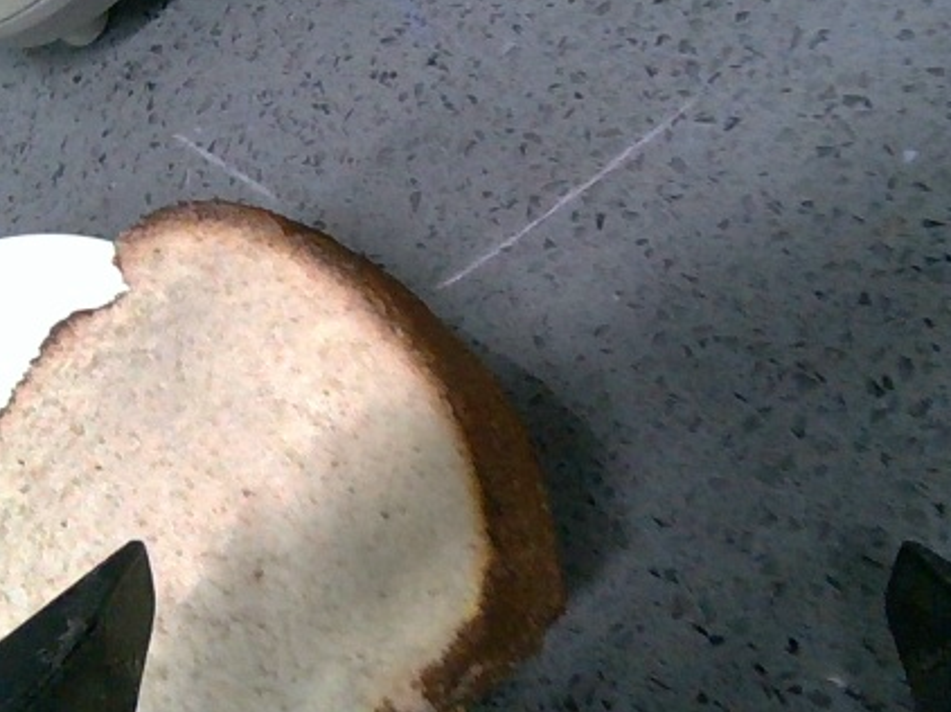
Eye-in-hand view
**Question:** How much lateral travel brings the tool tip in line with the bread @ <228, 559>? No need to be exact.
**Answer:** left: 4 centimeters

